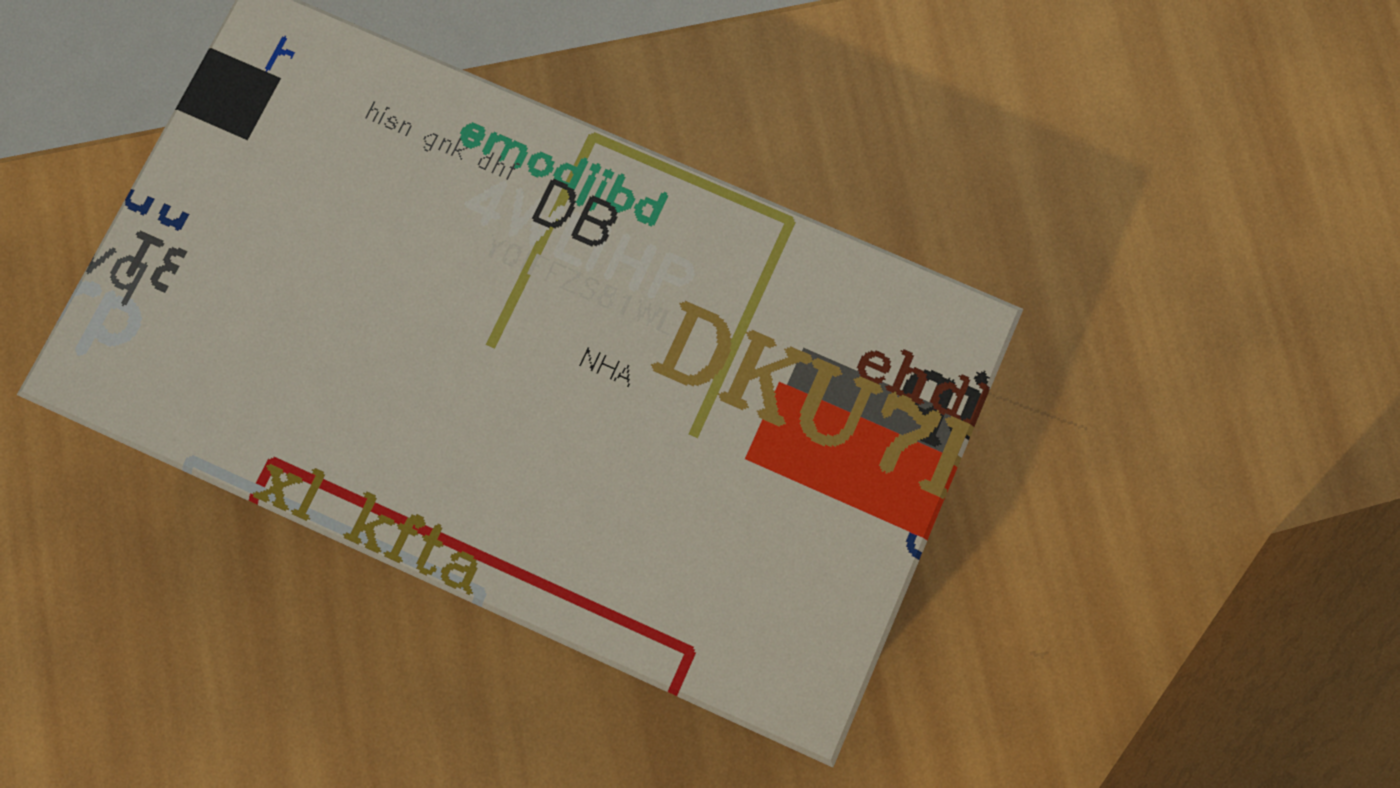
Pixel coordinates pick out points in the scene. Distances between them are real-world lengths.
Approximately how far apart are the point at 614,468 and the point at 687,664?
0.096 feet

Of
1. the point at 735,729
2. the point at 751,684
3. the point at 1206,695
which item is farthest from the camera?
the point at 735,729

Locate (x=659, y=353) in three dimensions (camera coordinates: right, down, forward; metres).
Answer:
(-0.006, -0.006, 0.210)

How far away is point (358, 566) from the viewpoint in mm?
273

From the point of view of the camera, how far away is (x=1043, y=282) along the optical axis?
0.936ft

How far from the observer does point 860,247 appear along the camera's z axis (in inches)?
8.39

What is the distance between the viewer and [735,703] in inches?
7.87

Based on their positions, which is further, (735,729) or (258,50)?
(735,729)

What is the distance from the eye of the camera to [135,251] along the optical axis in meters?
0.21

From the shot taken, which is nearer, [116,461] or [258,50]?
[258,50]

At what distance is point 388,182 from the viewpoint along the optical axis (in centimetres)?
21.5

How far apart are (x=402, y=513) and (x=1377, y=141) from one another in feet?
0.68

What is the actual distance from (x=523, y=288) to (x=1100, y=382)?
125 mm

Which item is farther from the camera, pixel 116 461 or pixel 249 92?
pixel 116 461

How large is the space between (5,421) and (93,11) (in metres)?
0.80

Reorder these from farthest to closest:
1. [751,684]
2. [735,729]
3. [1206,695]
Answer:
[735,729], [1206,695], [751,684]

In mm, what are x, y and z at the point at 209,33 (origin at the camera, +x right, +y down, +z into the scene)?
(-327, -241, 975)

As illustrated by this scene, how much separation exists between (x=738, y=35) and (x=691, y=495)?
0.410 feet

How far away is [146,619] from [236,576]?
1.8 centimetres

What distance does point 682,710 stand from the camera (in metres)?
0.27

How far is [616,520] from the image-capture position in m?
0.20

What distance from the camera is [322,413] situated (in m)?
0.21

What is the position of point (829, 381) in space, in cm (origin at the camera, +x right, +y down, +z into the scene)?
(1.9, -0.2, 20.9)
